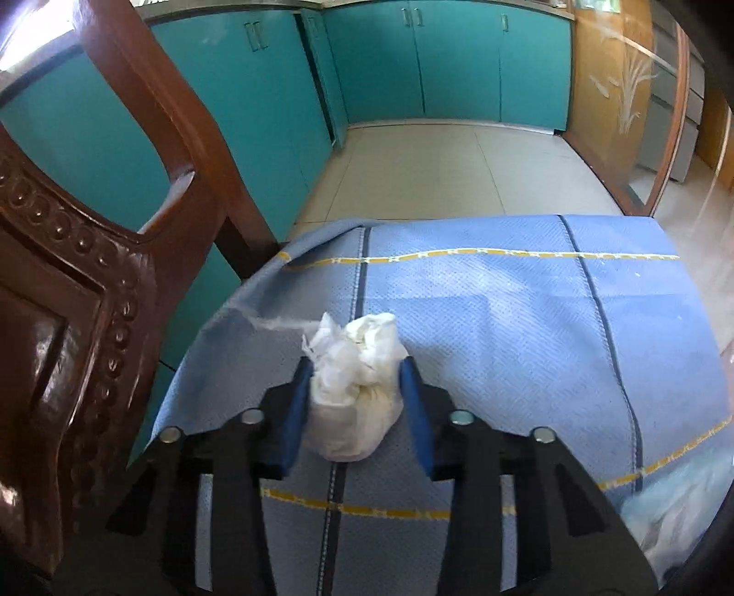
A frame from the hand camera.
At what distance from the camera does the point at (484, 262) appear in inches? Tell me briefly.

Close to 6.8 in.

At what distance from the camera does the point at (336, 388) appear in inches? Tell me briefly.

Close to 4.0 in.

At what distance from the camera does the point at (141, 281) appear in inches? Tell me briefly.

Close to 4.0 in.

